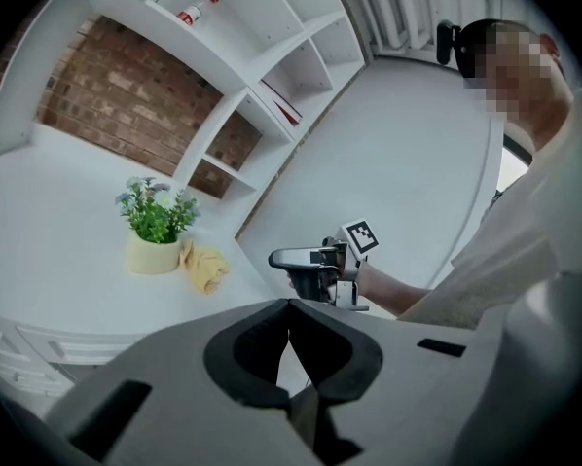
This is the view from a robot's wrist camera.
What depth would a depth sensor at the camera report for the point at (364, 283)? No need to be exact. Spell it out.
Twenty-five centimetres
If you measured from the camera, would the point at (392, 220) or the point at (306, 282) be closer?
The point at (306, 282)
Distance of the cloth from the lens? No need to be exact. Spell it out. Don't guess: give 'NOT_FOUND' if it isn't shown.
Thirty-four centimetres
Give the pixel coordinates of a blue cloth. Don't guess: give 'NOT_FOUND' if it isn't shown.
NOT_FOUND
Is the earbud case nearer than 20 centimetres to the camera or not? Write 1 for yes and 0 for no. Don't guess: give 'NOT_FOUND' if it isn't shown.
NOT_FOUND
